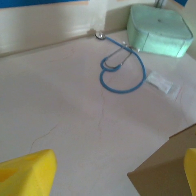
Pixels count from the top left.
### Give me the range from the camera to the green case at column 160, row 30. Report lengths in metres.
0.624 metres.

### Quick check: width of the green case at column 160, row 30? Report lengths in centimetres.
27.7 centimetres.

